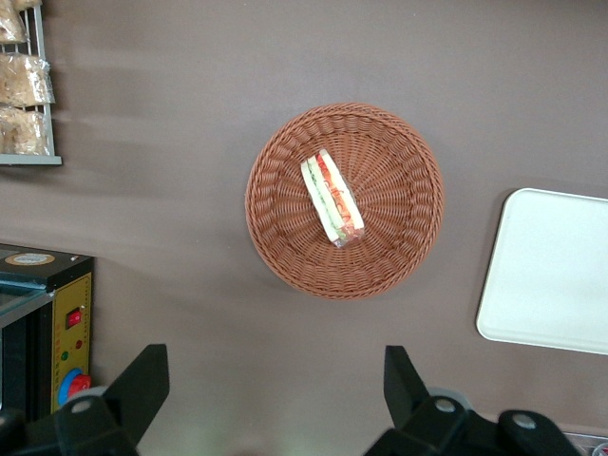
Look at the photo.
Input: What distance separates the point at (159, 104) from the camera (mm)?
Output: 572 mm
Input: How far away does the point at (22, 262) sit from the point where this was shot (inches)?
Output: 21.3 in
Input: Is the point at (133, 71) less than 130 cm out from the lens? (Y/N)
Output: Y
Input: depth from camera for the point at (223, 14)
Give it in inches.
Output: 21.6 in
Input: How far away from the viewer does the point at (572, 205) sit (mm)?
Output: 598 mm
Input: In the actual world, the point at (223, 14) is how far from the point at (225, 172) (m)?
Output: 0.234 m
